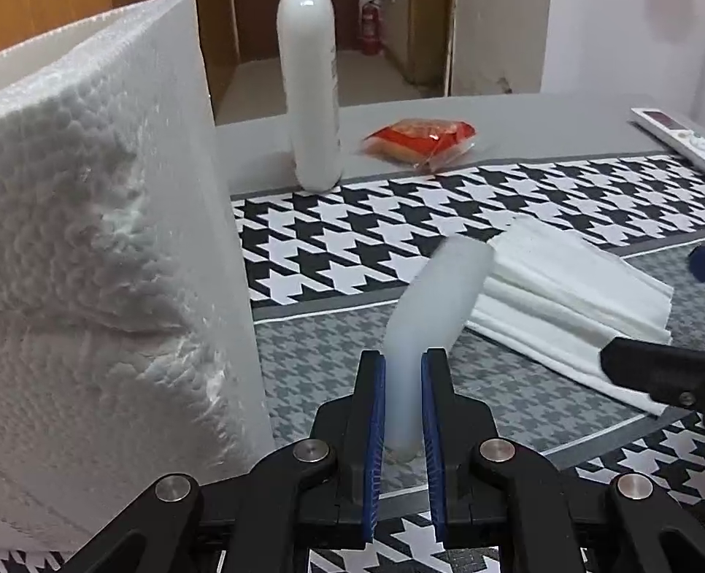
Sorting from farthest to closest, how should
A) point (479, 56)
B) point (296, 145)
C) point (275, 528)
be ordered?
point (479, 56) > point (296, 145) > point (275, 528)

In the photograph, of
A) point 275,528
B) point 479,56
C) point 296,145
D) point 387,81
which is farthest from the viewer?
point 387,81

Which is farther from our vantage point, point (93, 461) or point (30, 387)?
point (93, 461)

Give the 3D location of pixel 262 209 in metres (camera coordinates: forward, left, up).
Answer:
(0.314, 0.065, 0.054)

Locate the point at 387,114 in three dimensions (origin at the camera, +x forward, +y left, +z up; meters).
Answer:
(0.425, -0.033, 0.171)

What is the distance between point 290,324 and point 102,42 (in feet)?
0.583

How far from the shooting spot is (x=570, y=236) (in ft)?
0.860

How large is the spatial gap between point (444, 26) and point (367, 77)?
689 millimetres

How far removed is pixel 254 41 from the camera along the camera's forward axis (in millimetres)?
3267

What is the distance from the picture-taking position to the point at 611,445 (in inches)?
6.39

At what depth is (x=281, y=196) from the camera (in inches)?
12.78

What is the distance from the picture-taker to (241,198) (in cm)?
32.6

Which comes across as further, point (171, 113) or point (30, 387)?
point (171, 113)

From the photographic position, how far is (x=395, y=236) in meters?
0.280

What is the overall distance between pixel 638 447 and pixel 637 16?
4.903 feet

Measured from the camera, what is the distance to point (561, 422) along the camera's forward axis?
17.5cm

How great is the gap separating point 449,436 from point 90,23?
0.691ft

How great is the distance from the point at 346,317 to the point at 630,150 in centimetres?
32.9

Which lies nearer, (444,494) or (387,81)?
(444,494)

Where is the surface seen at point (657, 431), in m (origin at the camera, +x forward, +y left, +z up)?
(0.162, -0.135, -0.070)

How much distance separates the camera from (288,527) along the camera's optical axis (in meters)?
0.063

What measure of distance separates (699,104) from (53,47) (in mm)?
1957

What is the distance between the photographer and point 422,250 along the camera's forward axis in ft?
0.885
